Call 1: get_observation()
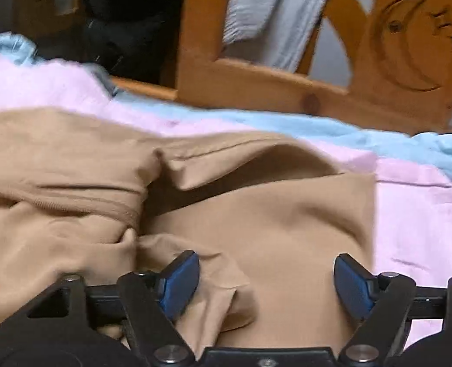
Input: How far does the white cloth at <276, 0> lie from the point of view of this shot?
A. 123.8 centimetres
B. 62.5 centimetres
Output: B. 62.5 centimetres
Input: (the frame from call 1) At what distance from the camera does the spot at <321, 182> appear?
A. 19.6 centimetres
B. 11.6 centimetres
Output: A. 19.6 centimetres
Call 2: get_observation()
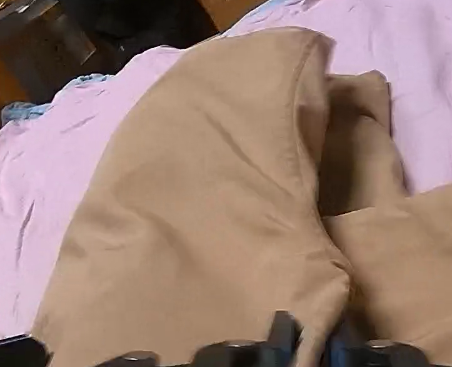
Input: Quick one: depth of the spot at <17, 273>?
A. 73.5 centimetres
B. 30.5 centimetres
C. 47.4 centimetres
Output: C. 47.4 centimetres
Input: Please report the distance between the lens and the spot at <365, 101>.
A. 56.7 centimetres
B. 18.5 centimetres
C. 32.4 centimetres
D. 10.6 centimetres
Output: C. 32.4 centimetres
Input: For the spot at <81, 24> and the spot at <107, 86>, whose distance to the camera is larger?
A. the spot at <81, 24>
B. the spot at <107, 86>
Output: A. the spot at <81, 24>
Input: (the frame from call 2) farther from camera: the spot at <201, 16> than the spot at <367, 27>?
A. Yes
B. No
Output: A. Yes
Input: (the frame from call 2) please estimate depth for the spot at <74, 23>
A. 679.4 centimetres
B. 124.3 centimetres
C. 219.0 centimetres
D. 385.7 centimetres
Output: B. 124.3 centimetres
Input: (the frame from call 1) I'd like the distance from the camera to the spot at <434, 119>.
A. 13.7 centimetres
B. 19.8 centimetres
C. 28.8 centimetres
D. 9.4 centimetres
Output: C. 28.8 centimetres
